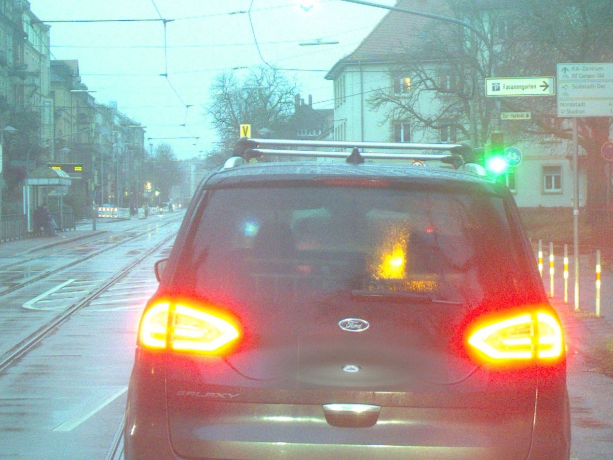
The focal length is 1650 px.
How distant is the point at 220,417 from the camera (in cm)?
613

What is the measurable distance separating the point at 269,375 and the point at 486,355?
82cm

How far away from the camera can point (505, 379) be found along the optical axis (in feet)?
20.2

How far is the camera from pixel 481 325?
6.12 meters

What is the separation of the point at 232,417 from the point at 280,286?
51 centimetres

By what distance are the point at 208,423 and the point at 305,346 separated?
454 mm

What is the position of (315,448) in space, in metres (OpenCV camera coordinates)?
(0.03, 0.80, 6.08)

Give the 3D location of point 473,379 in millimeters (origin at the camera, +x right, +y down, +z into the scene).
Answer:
(622, 552, 6138)

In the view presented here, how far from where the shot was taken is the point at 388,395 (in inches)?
242

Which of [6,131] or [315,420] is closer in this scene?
[315,420]

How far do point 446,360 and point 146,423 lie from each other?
3.78ft

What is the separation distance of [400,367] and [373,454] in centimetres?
34

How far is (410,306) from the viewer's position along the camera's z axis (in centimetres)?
616

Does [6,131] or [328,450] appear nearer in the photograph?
[328,450]

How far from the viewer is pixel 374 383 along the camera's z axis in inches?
241

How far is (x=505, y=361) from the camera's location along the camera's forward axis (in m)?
6.22

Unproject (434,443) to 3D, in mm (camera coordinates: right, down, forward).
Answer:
(473, 784, 6087)

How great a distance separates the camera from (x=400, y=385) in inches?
240

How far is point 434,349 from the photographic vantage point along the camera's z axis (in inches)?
240

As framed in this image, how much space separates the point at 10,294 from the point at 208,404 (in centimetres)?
4167
